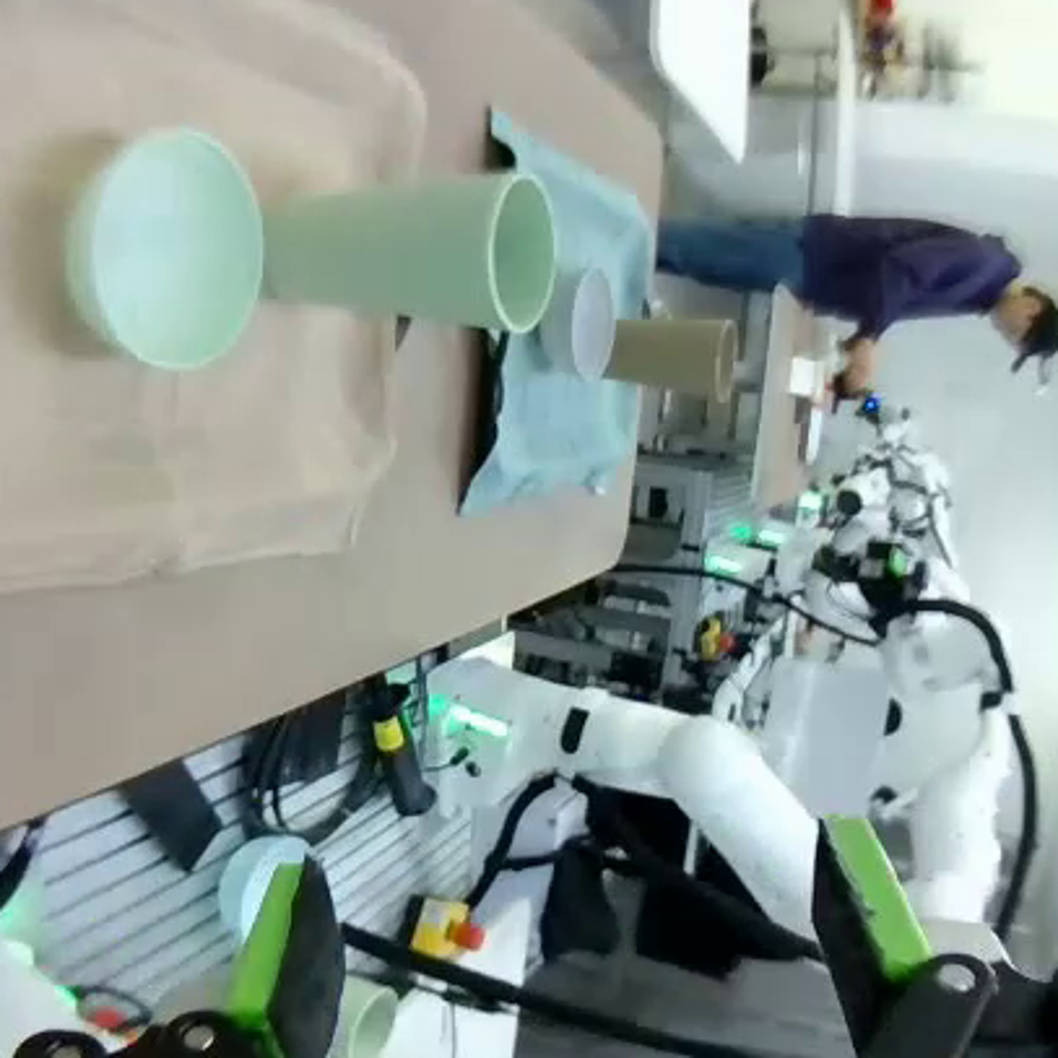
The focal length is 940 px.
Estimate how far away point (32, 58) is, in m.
0.39
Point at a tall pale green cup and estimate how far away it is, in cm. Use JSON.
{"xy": [445, 248], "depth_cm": 51.4}
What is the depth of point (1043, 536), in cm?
454.8
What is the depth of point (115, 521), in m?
0.53
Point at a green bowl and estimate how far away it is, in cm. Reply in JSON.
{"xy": [167, 222], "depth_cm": 47.7}
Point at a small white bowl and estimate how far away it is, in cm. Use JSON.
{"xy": [578, 326], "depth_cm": 94.6}
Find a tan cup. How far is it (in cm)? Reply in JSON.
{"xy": [687, 357], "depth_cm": 97.3}
